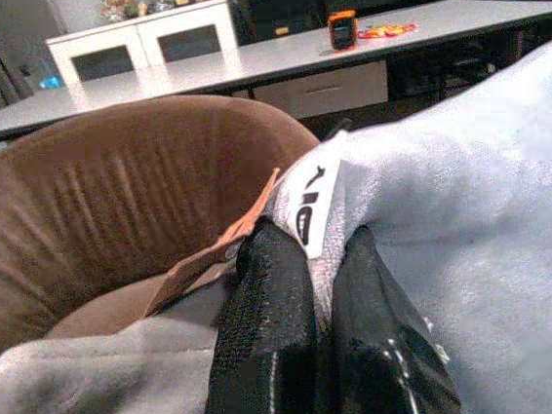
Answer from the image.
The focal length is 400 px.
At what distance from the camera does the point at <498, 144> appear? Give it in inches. 4.5 in
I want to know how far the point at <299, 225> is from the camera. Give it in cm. 7.7 cm
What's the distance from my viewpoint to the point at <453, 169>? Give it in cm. 10.1 cm
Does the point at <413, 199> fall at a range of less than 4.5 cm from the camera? no
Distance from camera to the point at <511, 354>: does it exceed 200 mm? no
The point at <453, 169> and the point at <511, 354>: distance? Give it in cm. 5.1 cm
